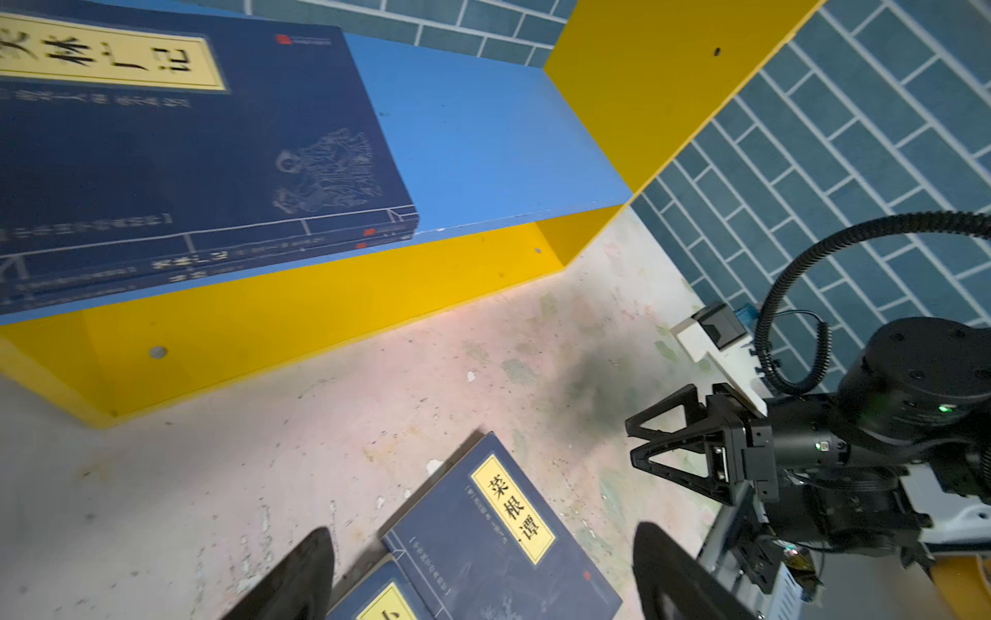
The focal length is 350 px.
Suppose a robot drags the navy book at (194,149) a little to the right. Relative to the image, is that toward the centre or away from the centre? Return JSON. -> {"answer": "toward the centre"}
Suppose the navy book gets flicked horizontally so it leaves the picture as soon as possible. Does it go right or left? Return JSON. -> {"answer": "left"}
